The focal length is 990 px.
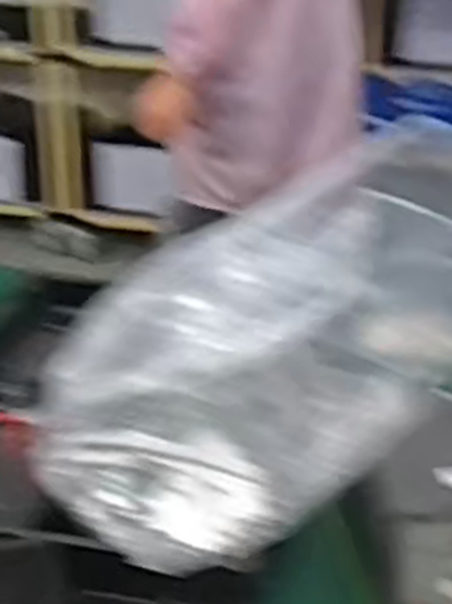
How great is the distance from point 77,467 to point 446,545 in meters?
0.268

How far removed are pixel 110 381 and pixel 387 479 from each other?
0.671 feet

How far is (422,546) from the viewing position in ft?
2.121

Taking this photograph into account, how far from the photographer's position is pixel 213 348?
63.6 centimetres

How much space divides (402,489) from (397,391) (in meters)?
0.110

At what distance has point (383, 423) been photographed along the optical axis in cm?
74.0

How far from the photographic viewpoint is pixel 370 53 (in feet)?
8.669

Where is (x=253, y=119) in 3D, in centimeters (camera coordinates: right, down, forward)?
(4.9, -32.2, 179.1)

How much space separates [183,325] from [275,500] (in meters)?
0.145

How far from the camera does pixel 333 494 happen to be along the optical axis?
691 millimetres

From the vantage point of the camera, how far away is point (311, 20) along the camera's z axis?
1.723m

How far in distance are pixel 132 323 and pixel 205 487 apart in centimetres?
13.2

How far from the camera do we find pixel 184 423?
78.1cm

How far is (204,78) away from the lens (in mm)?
1724

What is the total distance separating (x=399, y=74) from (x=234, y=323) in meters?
2.116

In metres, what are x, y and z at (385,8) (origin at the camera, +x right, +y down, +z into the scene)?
(0.413, -0.756, 2.628)

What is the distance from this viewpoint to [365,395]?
75.2 cm

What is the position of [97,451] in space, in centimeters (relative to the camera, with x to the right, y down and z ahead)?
(-9.5, 11.1, 73.1)
